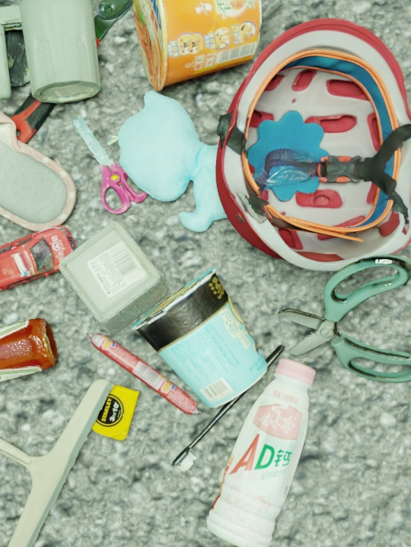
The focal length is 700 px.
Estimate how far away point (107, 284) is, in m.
0.703
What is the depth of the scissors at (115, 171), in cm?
81.9
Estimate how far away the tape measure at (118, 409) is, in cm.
77.2
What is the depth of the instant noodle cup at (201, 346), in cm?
74.2
